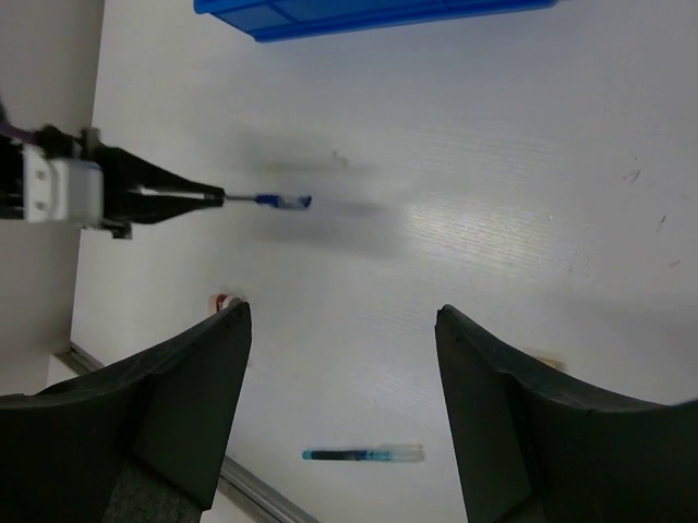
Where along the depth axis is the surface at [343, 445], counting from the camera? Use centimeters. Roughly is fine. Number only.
44
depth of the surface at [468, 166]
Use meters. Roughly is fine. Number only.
0.37
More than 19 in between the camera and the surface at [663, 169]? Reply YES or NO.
NO
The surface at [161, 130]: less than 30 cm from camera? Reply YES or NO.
NO
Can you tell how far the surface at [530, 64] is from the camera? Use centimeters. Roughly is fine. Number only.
34
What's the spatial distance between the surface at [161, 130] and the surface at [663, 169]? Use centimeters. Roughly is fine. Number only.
60
